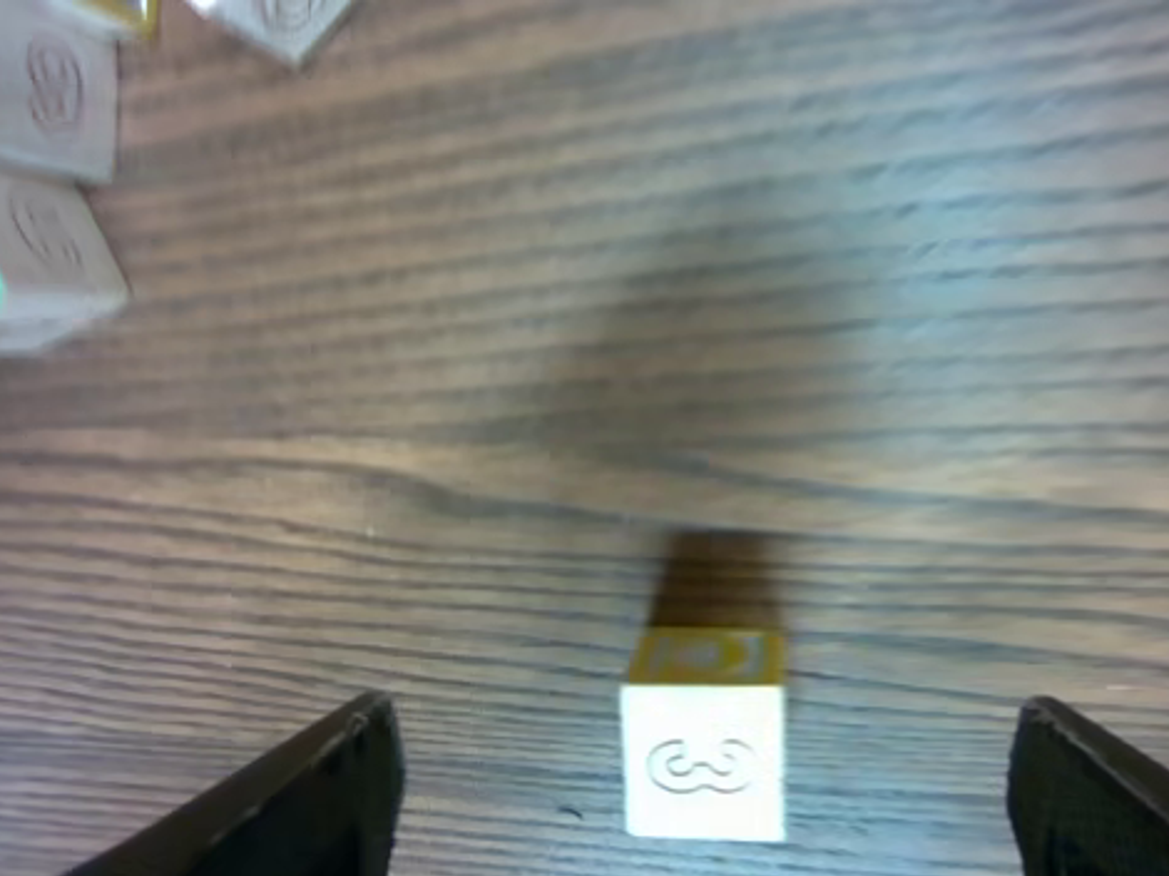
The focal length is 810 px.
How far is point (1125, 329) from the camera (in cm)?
15.7
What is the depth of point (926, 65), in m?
0.155
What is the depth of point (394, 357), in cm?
17.3
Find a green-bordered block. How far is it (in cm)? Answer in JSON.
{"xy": [21, 282], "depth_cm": 15.1}
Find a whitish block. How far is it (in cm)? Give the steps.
Position in the image: (705, 680)
Endpoints: (702, 628), (702, 837)
Apparent size = 837 − 628 = 209 px
Physical size ≈ 4.0 cm
Depth = focal length × physical size / apparent size = 810 × 4.0 / 209 = 15.5 cm
